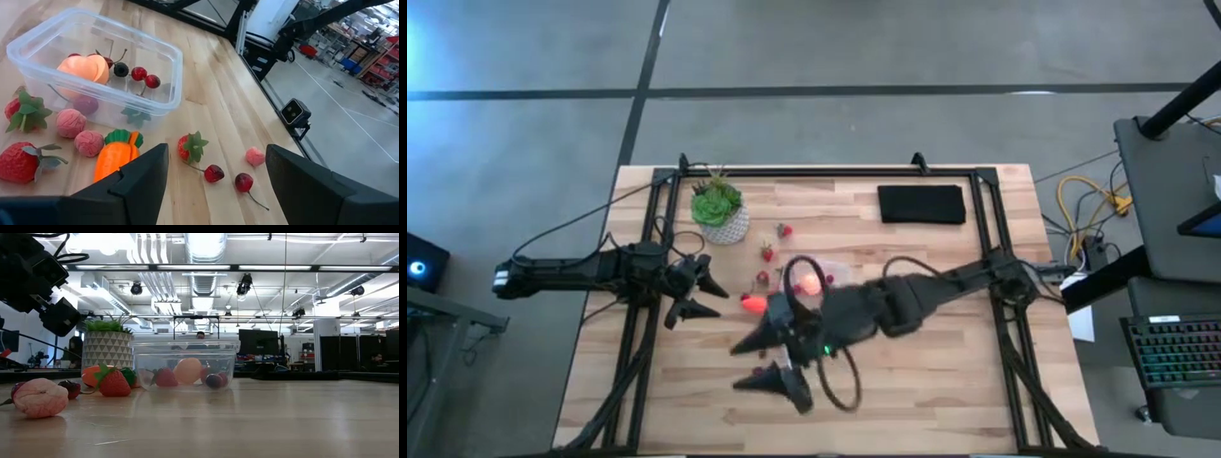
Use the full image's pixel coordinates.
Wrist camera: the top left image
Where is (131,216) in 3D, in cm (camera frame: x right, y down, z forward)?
(-2.0, 3.1, 6.2)

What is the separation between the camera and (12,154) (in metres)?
0.165

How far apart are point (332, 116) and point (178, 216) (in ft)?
10.635

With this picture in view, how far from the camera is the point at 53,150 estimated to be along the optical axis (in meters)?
0.197

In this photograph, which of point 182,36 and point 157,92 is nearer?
point 157,92

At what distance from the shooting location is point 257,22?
10.805 feet

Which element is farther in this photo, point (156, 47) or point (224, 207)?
point (156, 47)

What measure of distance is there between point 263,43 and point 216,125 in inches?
24.65

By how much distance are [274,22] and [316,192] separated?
3.664m

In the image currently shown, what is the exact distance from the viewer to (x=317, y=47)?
14.534ft

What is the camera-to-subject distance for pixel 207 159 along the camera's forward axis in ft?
0.942

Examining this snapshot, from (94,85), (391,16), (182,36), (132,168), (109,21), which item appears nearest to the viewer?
(132,168)

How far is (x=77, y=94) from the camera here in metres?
0.224

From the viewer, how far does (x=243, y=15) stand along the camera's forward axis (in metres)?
0.712

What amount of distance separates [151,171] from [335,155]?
8.366 ft

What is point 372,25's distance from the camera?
399.6cm

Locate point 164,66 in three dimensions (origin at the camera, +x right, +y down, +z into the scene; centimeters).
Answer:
(-6.8, -8.8, 41.8)
